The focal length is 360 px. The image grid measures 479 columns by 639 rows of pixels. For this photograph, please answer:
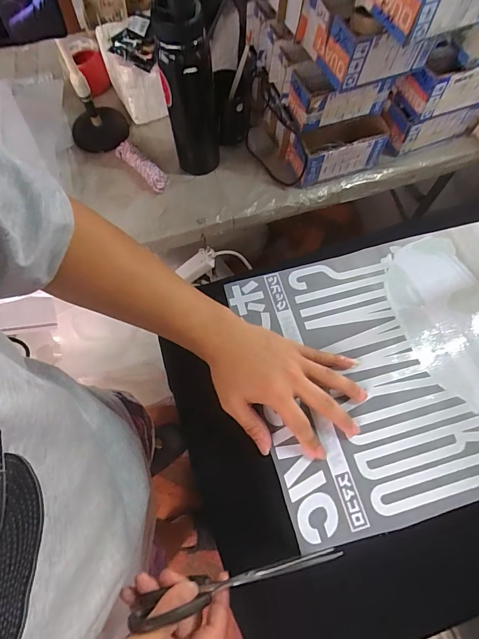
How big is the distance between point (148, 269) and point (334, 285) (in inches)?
9.21

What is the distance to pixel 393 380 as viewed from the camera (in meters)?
0.408

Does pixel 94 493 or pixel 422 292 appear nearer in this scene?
pixel 94 493

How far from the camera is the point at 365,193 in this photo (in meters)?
0.712

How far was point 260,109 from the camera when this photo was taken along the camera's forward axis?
0.720m

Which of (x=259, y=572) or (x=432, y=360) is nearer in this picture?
(x=259, y=572)

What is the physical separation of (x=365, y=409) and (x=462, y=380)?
0.117m

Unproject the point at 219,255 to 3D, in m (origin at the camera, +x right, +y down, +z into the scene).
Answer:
(-0.041, -0.127, 0.728)

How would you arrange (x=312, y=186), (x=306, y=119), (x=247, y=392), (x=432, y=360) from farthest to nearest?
(x=312, y=186)
(x=306, y=119)
(x=432, y=360)
(x=247, y=392)

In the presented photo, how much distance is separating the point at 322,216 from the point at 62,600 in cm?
69.7

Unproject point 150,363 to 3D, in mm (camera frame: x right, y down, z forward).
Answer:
(-188, 93, 772)

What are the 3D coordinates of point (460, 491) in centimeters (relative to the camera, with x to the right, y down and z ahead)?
(22.1, 17.2, 36.5)

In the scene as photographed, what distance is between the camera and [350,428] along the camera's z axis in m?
0.380

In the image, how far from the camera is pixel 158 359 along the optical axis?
0.772 m

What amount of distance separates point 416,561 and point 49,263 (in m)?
0.424

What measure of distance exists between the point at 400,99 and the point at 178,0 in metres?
0.425

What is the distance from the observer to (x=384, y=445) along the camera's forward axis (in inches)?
15.05

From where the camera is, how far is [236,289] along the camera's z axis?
1.484 ft

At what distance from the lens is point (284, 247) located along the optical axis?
80.9 cm

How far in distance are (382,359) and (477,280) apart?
0.176 metres

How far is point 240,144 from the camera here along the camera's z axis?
0.739 meters

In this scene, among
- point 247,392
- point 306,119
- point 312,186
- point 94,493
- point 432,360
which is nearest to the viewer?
point 94,493

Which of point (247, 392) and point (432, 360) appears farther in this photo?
point (432, 360)
